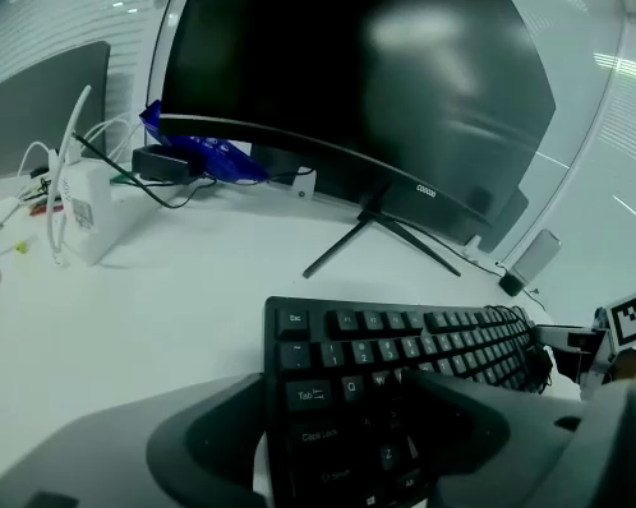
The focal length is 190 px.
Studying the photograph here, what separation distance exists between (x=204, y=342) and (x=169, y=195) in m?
0.24

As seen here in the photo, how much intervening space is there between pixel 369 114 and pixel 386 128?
2.5cm

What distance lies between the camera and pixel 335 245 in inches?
9.70

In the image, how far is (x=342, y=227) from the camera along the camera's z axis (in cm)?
31.1

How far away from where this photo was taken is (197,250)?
186mm

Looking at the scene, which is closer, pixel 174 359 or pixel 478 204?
pixel 174 359

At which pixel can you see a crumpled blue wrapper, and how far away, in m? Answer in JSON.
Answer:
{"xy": [203, 160], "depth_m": 0.227}

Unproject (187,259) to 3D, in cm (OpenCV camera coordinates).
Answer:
(-12.9, 0.3, 17.3)

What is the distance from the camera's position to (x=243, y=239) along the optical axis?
220mm

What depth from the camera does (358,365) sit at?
9.0 cm

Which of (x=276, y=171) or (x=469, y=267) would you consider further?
(x=469, y=267)

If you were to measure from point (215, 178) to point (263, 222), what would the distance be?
0.344 feet

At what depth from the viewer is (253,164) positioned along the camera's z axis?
263 mm

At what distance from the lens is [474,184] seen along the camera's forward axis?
0.860ft

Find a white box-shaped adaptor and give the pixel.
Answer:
[83,216]

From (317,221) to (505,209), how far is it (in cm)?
56.9

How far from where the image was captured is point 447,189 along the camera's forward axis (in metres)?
0.25

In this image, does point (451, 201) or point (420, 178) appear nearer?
point (420, 178)

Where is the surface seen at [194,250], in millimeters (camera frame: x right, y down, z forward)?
(-127, -6, 185)
